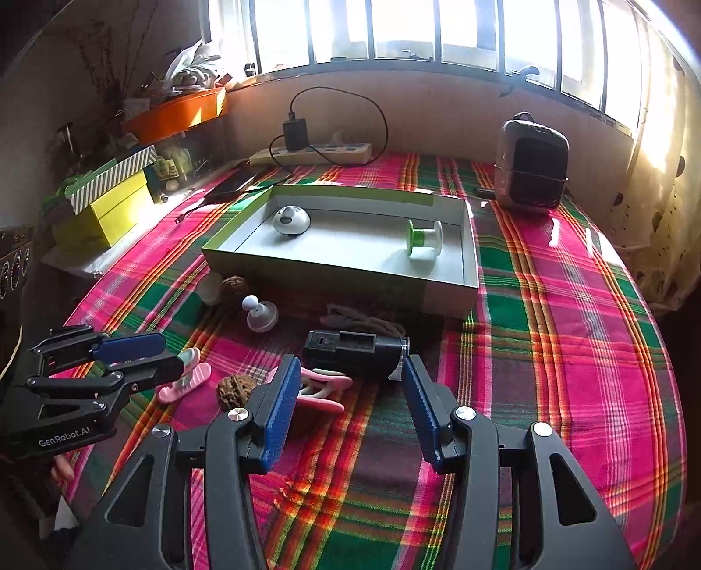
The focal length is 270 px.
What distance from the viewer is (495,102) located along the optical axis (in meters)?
0.391

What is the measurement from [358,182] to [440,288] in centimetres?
28.2

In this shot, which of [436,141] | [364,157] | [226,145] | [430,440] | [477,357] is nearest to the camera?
[430,440]

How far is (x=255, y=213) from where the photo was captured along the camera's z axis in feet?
0.979

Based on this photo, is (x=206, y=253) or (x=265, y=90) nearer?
(x=206, y=253)

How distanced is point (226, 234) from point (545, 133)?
41.6cm

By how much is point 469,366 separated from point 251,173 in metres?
0.482

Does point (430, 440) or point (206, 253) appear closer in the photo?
point (430, 440)

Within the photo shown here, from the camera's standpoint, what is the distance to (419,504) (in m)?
0.108

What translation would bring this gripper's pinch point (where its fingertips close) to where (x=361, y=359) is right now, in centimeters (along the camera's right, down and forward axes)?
(0.7, 0.2, 2.9)

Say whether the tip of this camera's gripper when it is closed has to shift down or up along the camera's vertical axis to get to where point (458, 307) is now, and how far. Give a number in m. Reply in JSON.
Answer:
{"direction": "up", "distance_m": 0.027}

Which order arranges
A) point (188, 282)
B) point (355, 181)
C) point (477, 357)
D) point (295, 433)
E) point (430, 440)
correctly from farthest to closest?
point (355, 181), point (188, 282), point (477, 357), point (295, 433), point (430, 440)

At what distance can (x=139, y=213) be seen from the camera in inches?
15.88

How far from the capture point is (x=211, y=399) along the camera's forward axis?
0.522ft

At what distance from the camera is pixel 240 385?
14.3 centimetres

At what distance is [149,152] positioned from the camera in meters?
0.377

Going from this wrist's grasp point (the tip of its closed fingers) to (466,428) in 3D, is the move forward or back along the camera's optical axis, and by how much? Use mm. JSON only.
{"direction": "back", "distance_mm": 60}

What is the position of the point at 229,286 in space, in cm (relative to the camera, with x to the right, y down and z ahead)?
(-9.6, -0.6, 20.4)

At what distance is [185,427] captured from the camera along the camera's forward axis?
0.143 m

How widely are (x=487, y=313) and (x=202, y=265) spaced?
0.950ft

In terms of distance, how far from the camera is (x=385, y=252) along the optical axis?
259 millimetres

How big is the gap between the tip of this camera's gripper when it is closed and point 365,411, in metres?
0.042

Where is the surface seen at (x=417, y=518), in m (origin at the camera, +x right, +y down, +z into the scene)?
(0.036, 0.118, 0.102)

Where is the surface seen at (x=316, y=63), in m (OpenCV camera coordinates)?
(-0.072, -0.512, 0.434)

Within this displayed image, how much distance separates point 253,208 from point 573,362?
1.173ft

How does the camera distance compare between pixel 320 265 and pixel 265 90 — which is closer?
pixel 320 265

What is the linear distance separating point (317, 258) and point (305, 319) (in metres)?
0.076
